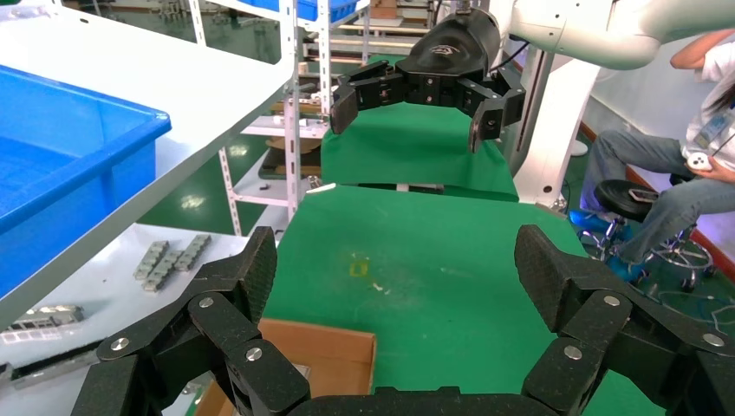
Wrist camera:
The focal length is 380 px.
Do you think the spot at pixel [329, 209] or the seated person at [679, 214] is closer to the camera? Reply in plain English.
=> Between the seated person at [679, 214] and the spot at pixel [329, 209], the nearer to the camera turns out to be the spot at pixel [329, 209].
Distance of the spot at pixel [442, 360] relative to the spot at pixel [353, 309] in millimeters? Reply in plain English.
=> Measured point to point, the spot at pixel [353, 309] and the spot at pixel [442, 360] are 147 mm apart.
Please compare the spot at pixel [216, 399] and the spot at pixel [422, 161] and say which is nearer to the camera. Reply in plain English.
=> Measured from the camera, the closer of the spot at pixel [216, 399] and the spot at pixel [422, 161] is the spot at pixel [216, 399].
